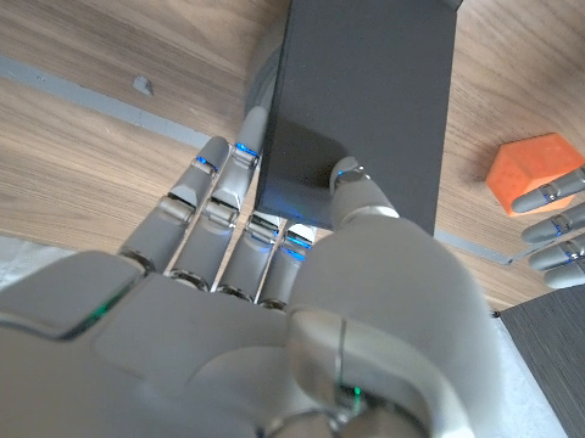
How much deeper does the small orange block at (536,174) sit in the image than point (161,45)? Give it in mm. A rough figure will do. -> 71
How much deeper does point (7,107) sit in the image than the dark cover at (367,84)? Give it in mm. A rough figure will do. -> 80
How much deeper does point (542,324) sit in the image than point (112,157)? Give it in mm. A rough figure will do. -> 1284
